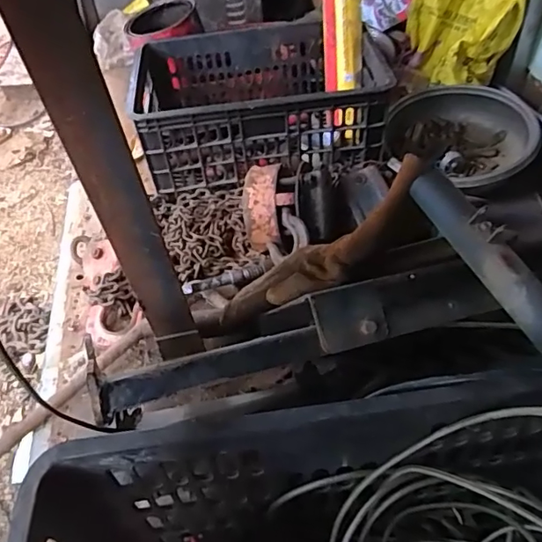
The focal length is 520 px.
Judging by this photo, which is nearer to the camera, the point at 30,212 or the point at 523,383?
the point at 523,383

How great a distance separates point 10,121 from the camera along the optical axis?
1583 mm

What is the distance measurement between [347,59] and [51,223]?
2.522 ft

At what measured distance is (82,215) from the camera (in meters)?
1.03

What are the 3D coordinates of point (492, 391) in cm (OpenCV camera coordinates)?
(16.8, 9.2, 39.7)

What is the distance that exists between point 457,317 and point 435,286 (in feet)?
0.13

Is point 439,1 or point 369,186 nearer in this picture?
point 369,186

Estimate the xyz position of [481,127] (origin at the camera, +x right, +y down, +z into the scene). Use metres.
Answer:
(0.432, -0.295, 1.072)

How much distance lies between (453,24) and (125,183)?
90.4cm

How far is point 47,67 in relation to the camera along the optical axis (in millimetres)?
384

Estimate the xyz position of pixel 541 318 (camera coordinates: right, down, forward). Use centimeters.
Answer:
(25.3, 4.5, 48.9)

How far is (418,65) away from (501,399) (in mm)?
913

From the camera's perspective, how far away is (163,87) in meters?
1.10

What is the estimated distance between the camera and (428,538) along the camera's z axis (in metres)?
0.55

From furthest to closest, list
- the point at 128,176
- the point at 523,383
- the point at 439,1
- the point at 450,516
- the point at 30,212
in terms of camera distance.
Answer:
1. the point at 30,212
2. the point at 439,1
3. the point at 450,516
4. the point at 128,176
5. the point at 523,383

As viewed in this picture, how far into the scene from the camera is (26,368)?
0.94m

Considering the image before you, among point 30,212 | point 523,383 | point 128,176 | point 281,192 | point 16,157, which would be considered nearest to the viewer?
point 523,383

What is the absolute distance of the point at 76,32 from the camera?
367 millimetres

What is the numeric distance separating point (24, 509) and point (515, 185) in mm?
971

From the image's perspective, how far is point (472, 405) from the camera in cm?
39.9

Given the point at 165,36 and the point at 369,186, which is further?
the point at 165,36

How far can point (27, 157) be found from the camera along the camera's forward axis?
1441 millimetres

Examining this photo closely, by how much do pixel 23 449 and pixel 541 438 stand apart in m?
0.74
